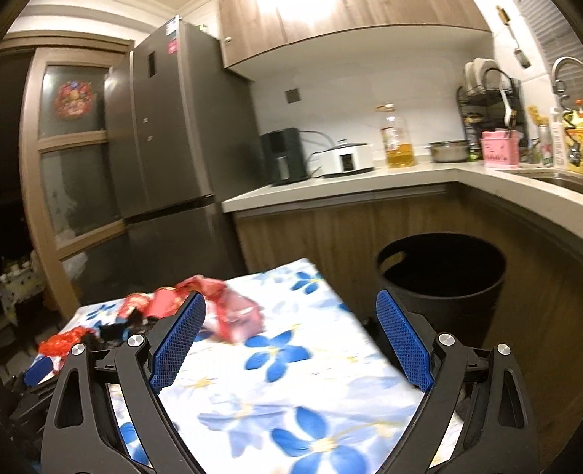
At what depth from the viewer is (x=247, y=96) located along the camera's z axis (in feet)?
4.132

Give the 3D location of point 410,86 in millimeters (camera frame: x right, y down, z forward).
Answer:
(711, -889, 1027)

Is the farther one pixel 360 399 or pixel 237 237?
pixel 237 237

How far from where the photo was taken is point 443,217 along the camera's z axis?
749mm

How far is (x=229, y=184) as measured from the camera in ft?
3.481

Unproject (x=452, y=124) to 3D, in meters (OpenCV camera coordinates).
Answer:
(0.967, -0.667, 1.021)

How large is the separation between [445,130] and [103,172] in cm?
213.8

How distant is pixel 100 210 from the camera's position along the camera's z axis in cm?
107.9

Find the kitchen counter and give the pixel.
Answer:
(355, 183)

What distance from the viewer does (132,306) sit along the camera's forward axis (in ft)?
1.215

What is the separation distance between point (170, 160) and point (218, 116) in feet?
1.075

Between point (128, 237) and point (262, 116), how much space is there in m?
1.148

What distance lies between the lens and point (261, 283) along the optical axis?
543 mm

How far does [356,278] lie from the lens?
3.093 ft

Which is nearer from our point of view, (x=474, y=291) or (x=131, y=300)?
(x=474, y=291)

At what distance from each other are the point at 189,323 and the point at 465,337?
319 millimetres

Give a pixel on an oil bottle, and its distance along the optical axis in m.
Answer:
(399, 144), 0.992 m

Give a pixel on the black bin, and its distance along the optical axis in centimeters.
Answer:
(443,278), 39.0 centimeters

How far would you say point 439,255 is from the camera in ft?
1.277

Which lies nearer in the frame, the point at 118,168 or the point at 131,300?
the point at 131,300
